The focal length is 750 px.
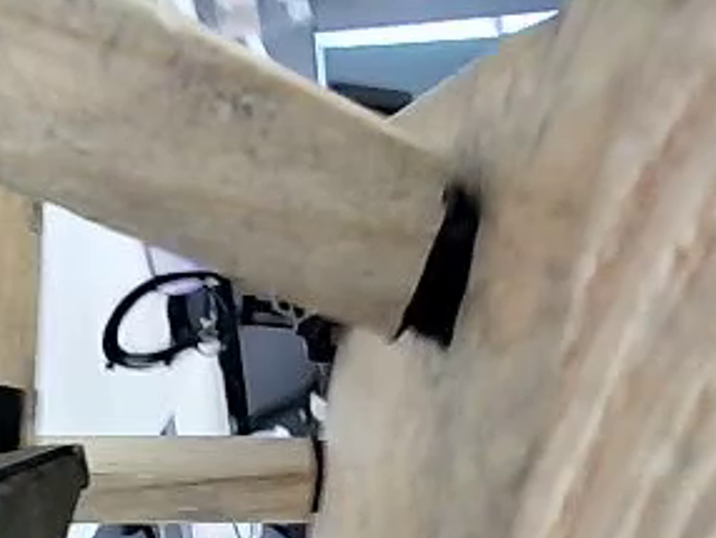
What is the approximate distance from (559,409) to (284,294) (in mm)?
31

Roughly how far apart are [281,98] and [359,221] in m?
0.013

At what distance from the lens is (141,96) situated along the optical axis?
76 millimetres

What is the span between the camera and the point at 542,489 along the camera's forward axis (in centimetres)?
6.0

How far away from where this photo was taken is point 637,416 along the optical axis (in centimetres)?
6.1

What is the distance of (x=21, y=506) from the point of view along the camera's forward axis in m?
0.080

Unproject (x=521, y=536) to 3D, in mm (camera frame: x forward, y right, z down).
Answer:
(57, 13, 21)

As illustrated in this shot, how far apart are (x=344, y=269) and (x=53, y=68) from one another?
0.031 m

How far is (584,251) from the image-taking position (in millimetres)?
62

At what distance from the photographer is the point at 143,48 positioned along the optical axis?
0.247 ft

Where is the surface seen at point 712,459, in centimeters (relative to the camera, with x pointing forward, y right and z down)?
(5.7, 2.8, 1.5)

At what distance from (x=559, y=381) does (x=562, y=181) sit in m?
0.017

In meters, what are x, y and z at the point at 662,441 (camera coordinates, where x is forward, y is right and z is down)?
(0.059, 0.025, 0.014)

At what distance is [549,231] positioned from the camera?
6.6cm

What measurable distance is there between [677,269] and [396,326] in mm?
28

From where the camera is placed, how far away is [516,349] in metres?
0.066

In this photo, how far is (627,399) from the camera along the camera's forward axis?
0.061m

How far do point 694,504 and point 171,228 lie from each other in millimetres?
54
